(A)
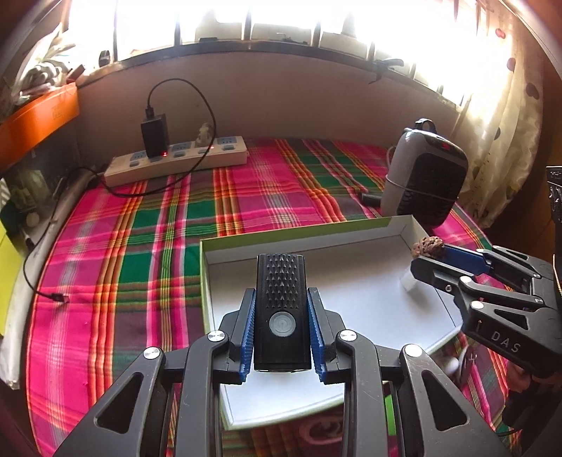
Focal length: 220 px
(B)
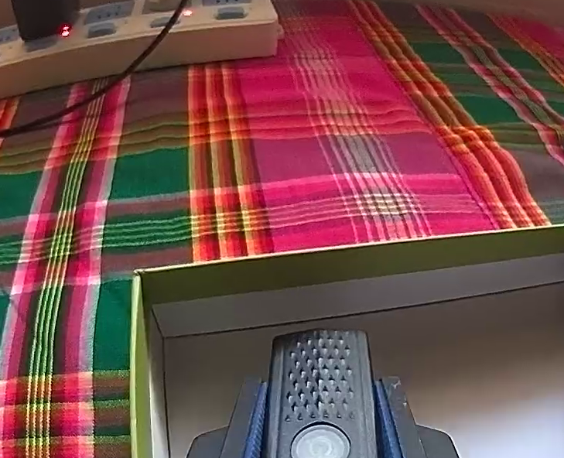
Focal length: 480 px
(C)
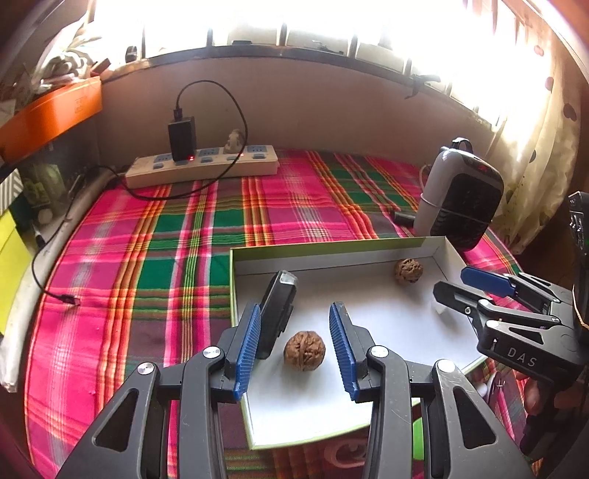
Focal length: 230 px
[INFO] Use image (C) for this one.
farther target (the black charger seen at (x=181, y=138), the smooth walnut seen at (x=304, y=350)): The black charger.
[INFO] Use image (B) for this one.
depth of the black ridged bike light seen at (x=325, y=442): 9.5 cm.
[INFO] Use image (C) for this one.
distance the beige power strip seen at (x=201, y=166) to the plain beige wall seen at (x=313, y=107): 25.2 cm.
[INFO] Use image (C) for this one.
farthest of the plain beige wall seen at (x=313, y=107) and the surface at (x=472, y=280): The plain beige wall seen at (x=313, y=107).
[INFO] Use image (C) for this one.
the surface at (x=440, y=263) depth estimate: 23.8 cm.
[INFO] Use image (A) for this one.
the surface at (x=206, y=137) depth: 32.9 cm.
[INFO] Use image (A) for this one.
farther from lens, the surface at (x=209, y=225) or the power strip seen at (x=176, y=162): The power strip seen at (x=176, y=162).
